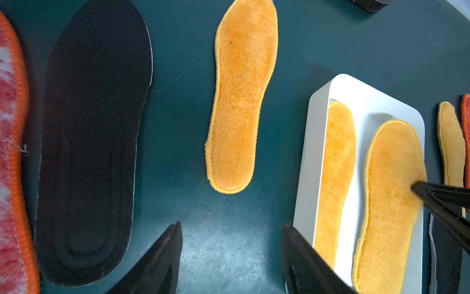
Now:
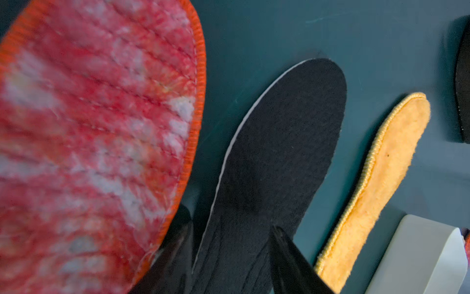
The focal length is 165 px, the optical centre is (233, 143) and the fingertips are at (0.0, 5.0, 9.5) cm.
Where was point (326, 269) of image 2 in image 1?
[214, 151]
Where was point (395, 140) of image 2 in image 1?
[239, 30]
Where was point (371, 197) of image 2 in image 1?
[236, 81]
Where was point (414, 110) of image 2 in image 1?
[248, 1]
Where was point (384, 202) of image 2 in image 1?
[263, 83]
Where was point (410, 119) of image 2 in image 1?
[249, 10]
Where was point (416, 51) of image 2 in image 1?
out of view
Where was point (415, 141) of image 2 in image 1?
[271, 25]
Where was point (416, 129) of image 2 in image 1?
[262, 15]
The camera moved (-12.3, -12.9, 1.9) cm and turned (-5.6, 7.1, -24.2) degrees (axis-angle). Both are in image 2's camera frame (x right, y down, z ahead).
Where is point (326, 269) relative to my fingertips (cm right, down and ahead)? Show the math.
Match in image 1: (214, 151)
Lens distortion: small
Corrected for the turn = (214, 151) rotated by (5.6, -7.1, 24.2) degrees = (195, 122)
Disparity in y = 122 - 269 = -147 px
Pixels from centre = 122 - 143 = -21 px
Depth = (focal length × move down - pixels from centre × move ahead) / disparity = (165 × (-12.9) - (-21) × 1.9) / (-147) = (-2128.5 - (-39.9)) / (-147) = -2088.6 / (-147) = 14.2 cm
Right of the camera ≈ 8.1 cm
Down from the camera ≈ 10.2 cm
From the fingertips = (right, down, depth) - fingertips = (8.1, 10.2, 14.2) - (0.0, 5.0, 9.5) = (8.1, 5.2, 4.7) cm
If I closed now, would that point be between the fingertips? no
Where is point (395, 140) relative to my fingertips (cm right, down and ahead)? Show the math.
Match in image 1: (239, 30)
Lens distortion: small
Corrected for the turn = (239, 30) rotated by (5.6, -7.1, 24.2) degrees = (271, 16)
Disparity in x = 271 - 395 = -124 px
Pixels from centre = 271 - 233 = 38 px
Depth = (focal length × move right - pixels from centre × move ahead) / disparity = (165 × (-12.3) - 38 × 1.9) / (-124) = (-2029.5 - 72.2) / (-124) = -2101.7 / (-124) = 16.9 cm
Right of the camera ≈ 16.7 cm
Down from the camera ≈ -0.2 cm
From the fingertips = (right, down, depth) - fingertips = (16.7, -0.2, 16.9) - (0.0, 5.0, 9.5) = (16.7, -5.2, 7.4) cm
If I closed now, would that point be between the fingertips? no
